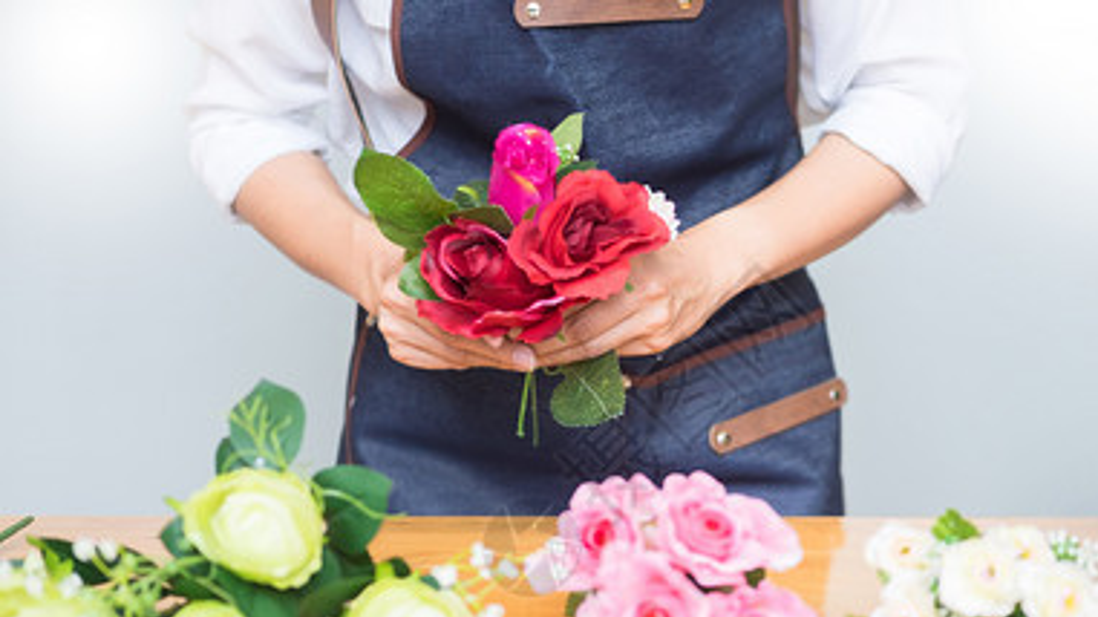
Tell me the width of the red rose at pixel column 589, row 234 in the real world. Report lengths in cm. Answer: 9 cm
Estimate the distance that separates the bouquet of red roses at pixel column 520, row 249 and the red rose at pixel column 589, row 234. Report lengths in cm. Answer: 5 cm
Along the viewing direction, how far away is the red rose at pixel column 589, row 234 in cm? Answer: 162 cm
